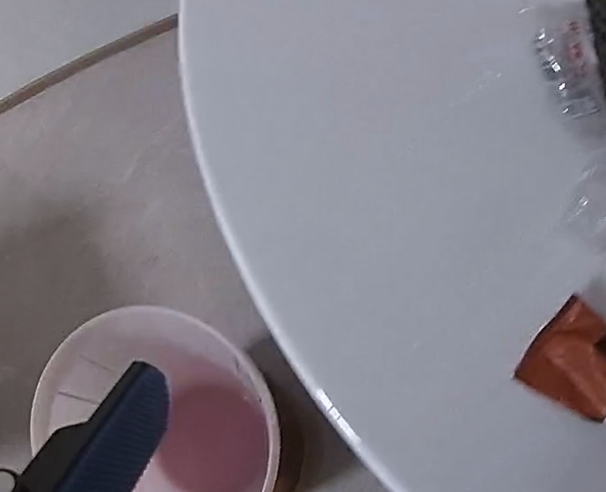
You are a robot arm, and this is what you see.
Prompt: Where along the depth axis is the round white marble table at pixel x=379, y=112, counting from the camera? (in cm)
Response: 30.4 cm

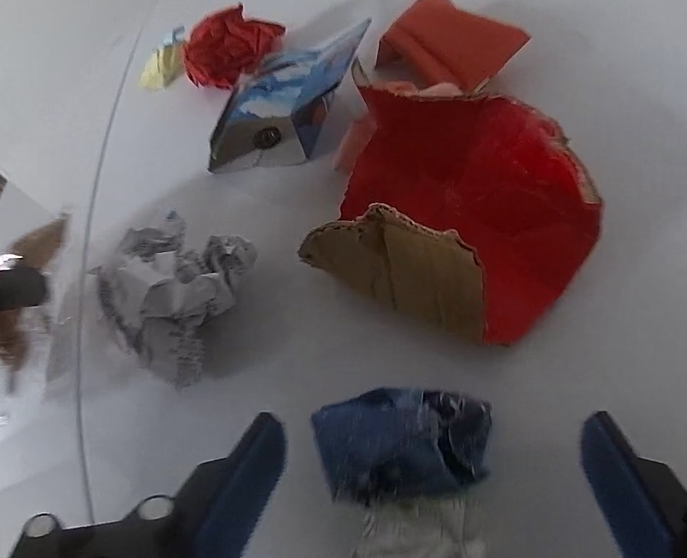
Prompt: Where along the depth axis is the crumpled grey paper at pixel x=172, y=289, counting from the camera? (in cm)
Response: 14.0 cm

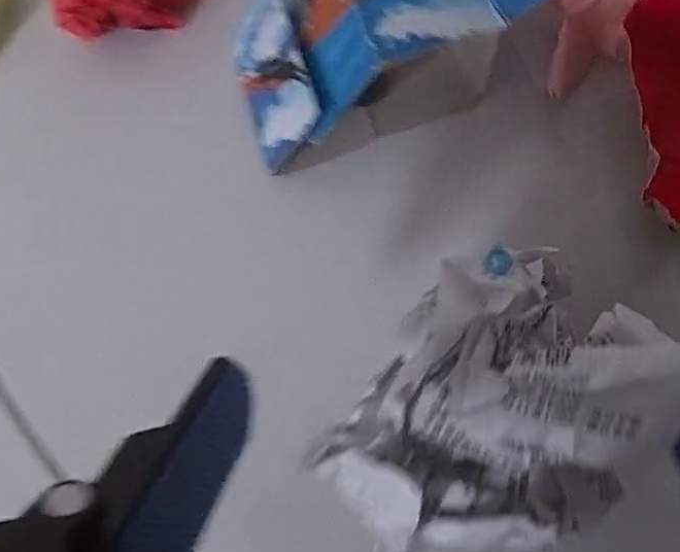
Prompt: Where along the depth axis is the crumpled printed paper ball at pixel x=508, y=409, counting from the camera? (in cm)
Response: 9.0 cm

